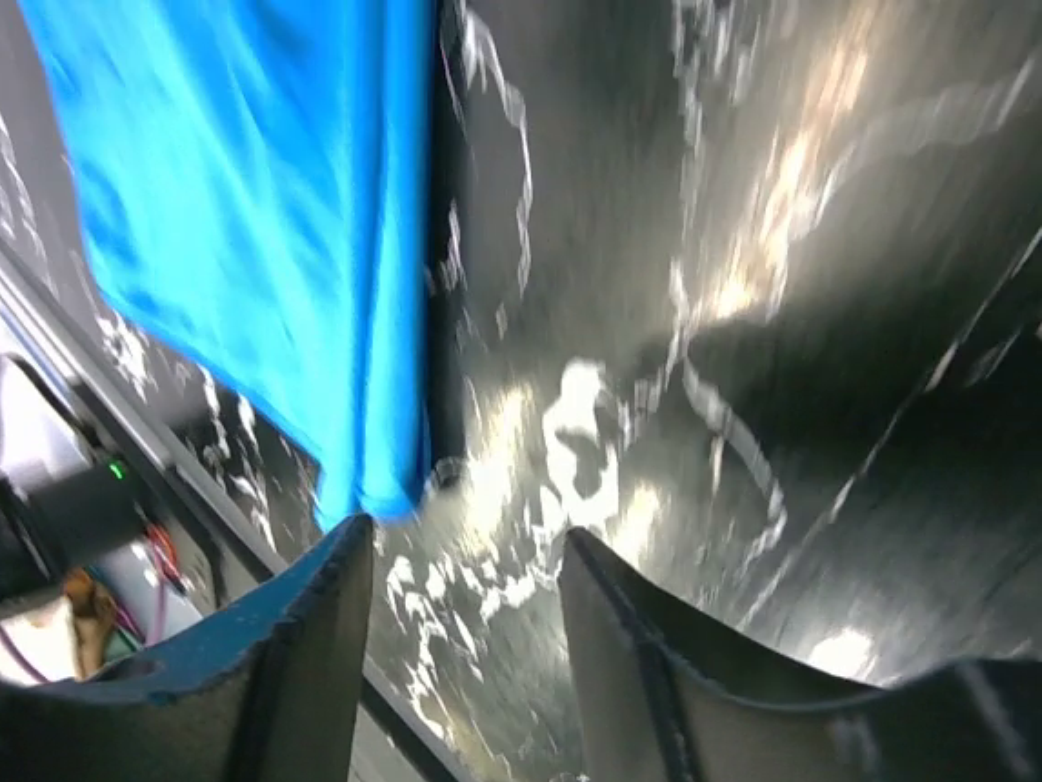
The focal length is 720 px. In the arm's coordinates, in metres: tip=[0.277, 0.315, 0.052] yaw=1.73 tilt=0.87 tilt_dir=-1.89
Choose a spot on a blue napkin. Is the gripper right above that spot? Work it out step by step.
Blue napkin: at (248, 135)
Going straight down, the gripper lands at: (584, 464)
Gap right in the picture ≈ -0.122 m
Gap up in the picture ≈ 0.067 m
Picture right, in the arm's axes = (cos(yaw), sin(yaw)) = (cos(1.73), sin(1.73)) = (-0.159, 0.987)
Picture up, in the arm's axes = (-sin(yaw), cos(yaw)) = (-0.987, -0.159)
Move = gap right * picture right + gap up * picture up = -0.122 * (-0.159, 0.987) + 0.067 * (-0.987, -0.159) = (-0.047, -0.131) m
Target = tip + move = (0.277, 0.315) + (-0.047, -0.131) = (0.230, 0.184) m
Distance to move = sqrt((-0.047)^2 + (-0.131)^2) = 0.139 m
Lined up (within 0.02 m)? 0.139 >= 0.02, so no
